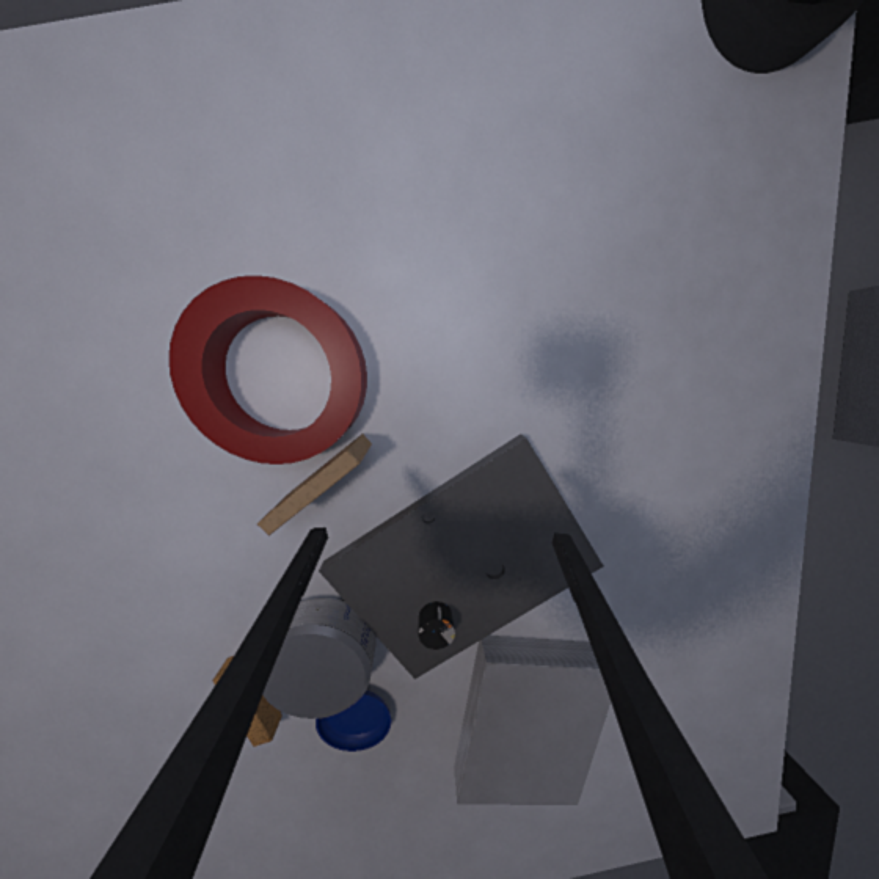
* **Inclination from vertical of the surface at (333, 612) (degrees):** 0 degrees
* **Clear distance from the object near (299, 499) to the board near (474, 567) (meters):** 0.05 m
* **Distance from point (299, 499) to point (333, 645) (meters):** 0.12 m
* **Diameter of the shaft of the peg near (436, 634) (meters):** 0.03 m
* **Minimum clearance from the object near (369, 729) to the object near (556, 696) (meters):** 0.07 m
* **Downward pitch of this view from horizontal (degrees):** 77 degrees
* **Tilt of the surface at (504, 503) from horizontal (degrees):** 0 degrees
